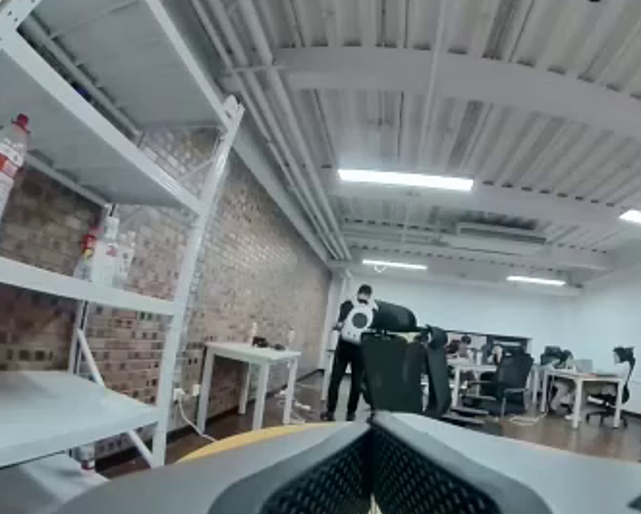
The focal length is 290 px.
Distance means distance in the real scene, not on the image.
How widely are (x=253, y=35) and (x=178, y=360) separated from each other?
2119mm

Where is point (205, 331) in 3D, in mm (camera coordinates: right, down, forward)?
(-925, 577, 2252)

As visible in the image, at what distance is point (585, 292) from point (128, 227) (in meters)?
6.21

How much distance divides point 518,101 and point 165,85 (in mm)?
1943

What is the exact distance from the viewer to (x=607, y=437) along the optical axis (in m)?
2.12

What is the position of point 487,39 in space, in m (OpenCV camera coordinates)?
(1.016, -1.450, 1.471)

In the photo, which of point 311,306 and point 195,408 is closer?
point 195,408

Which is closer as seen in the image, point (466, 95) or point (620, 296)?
point (466, 95)

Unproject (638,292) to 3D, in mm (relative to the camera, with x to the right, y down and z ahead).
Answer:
(4815, 464, 2873)

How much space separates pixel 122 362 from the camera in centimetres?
148.1

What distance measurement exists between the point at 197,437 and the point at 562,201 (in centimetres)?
437.4

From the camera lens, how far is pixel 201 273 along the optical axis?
2.17 m

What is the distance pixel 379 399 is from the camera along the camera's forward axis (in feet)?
4.15

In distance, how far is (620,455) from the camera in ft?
5.32

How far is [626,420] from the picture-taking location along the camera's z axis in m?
2.45

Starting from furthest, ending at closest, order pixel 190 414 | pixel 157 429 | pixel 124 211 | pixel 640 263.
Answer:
pixel 640 263, pixel 190 414, pixel 124 211, pixel 157 429

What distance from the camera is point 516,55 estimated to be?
151.0cm

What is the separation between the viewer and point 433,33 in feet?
5.22

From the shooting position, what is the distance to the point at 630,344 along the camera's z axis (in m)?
2.74

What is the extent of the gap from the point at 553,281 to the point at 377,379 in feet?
14.18

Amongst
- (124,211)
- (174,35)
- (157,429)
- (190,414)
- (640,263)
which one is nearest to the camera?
(174,35)

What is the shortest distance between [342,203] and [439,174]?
7.329 feet

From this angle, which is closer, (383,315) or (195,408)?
(383,315)
